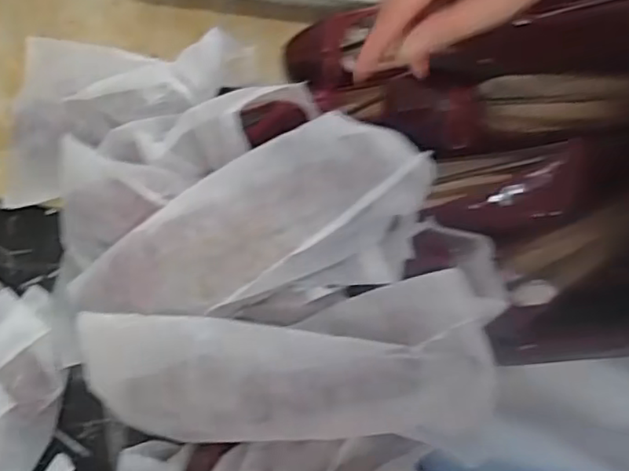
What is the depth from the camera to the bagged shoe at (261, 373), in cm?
46.7
